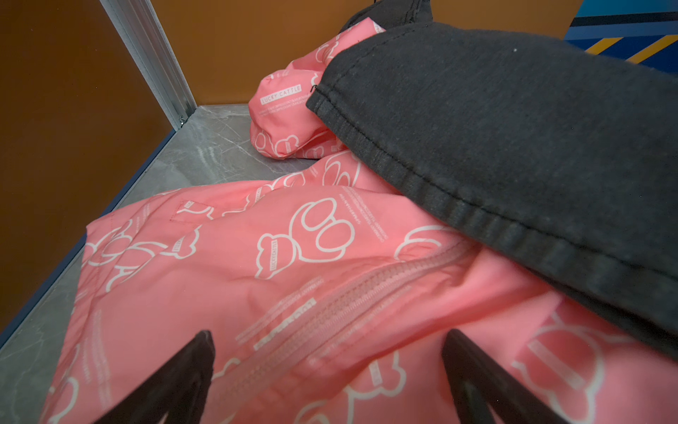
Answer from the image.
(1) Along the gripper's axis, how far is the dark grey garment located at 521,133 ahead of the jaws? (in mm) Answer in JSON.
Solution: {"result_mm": 50}
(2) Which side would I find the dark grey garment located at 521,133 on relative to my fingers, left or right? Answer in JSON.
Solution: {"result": "right"}
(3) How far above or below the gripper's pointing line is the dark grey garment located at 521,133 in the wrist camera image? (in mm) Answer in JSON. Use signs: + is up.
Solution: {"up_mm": 68}
